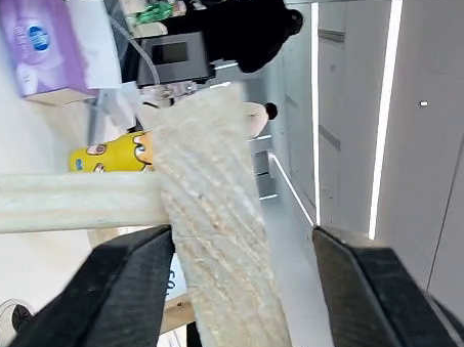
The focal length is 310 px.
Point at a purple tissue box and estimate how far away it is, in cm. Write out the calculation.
Pixel: (33, 13)
Edges: (11, 54), (73, 33)
Span in the image = sqrt((73 - 11)**2 + (54 - 33)**2) = 65 px
Real span ~ 7.6 cm
Distance from the camera = focal length * real span / span in the image = 310 * 7.6 / 65 = 36.2 cm
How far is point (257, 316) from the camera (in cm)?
8.9
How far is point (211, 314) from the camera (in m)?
0.088
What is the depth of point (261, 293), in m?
0.090
